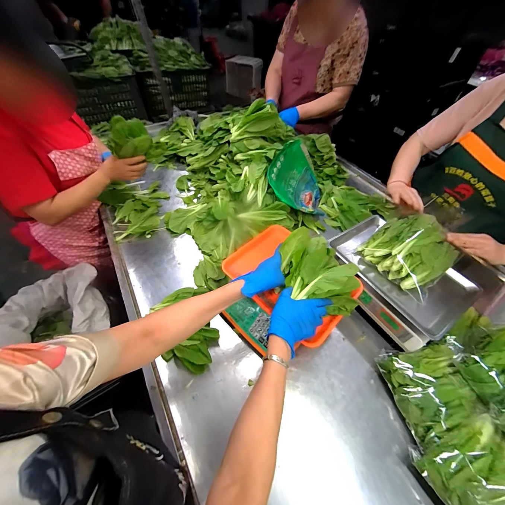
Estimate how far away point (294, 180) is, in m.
0.851
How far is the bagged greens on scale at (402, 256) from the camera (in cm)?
64.1
